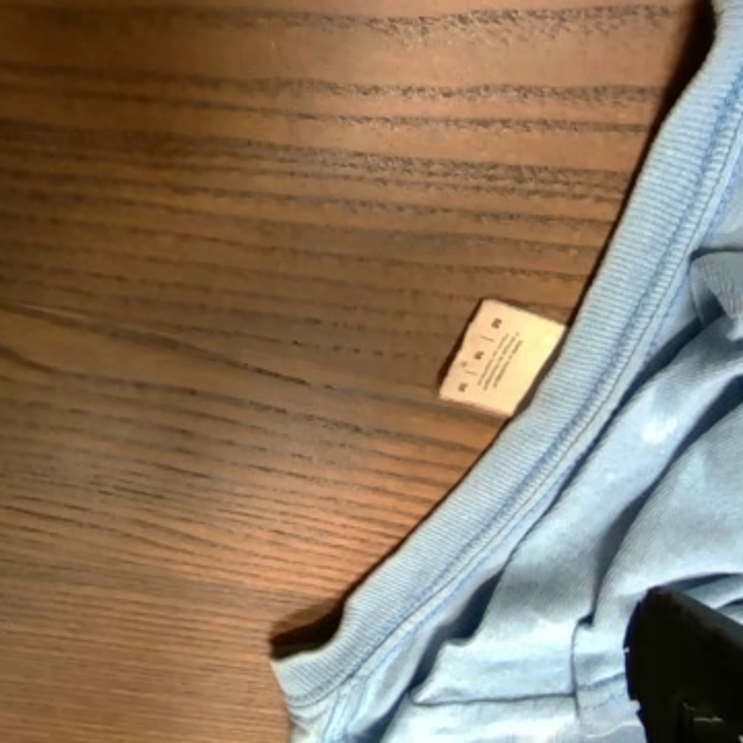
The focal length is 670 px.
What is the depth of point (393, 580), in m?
0.191
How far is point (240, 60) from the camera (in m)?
0.130
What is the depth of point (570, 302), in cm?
15.8
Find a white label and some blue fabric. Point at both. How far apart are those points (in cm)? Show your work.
White label: pixel (512, 339), depth ~ 16.1 cm
Blue fabric: pixel (729, 463), depth ~ 16.5 cm
Offset in the image plane ~ 6.3 cm
Depth offset = 16.5 - 16.1 = 0.4 cm
Distance = sqrt(offset in the image plane**2 + depth offset**2) = sqrt(6.3**2 + 0.4**2) = 6.3 cm
